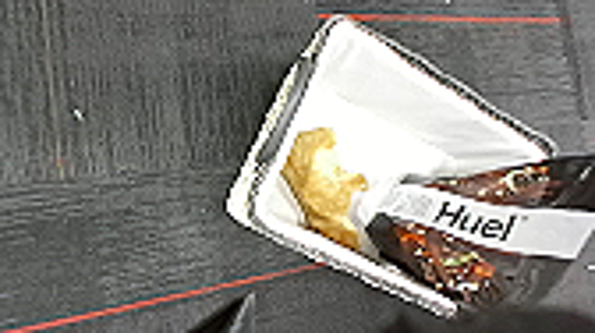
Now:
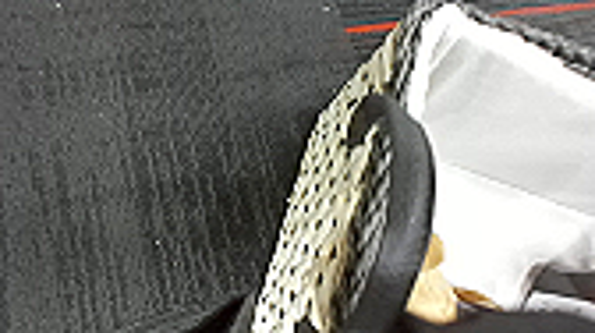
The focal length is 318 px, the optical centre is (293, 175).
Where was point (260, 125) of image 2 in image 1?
[255, 70]
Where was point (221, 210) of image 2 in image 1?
[228, 116]
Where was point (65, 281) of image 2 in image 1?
[141, 140]
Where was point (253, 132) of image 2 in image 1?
[250, 73]
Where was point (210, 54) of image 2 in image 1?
[229, 21]
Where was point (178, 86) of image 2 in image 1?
[208, 39]
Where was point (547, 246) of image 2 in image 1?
[413, 164]
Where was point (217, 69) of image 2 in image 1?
[233, 31]
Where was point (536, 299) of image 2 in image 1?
[396, 187]
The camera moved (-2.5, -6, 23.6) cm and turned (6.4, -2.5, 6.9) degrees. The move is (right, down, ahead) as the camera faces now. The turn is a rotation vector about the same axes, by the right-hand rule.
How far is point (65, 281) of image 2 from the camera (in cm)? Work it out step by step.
Match in image 1: (141, 140)
Lens distortion: small
Corrected for the turn = (141, 140) rotated by (-6.4, 2.5, -6.9) degrees = (157, 193)
Disparity in x = 157 − 65 = 92 px
Pixels from centre = 157 − 293 = -136 px
Depth = (focal length × move right − pixels from centre × move ahead) ÷ disparity = (318 × (-2.5) − (-136) × 23.6) ÷ 92 = (-795 − (-3209.6)) ÷ 92 = 2414.6 ÷ 92 = 26.2 cm
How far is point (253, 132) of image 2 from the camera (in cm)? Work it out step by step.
Match in image 1: (250, 73)
Lens distortion: small
Corrected for the turn = (250, 73) rotated by (-6.4, 2.5, -6.9) degrees = (256, 116)
Disparity in y = 116 − 132 = -16 px
Pixels from centre = 116 − 175 = -59 px
Depth = (focal length × move down − pixels from centre × move ahead) ÷ disparity = (318 × (-6) − (-59) × 23.6) ÷ (-16) = (-1908 − (-1392.4)) ÷ (-16) = -515.6 ÷ (-16) = 32.2 cm
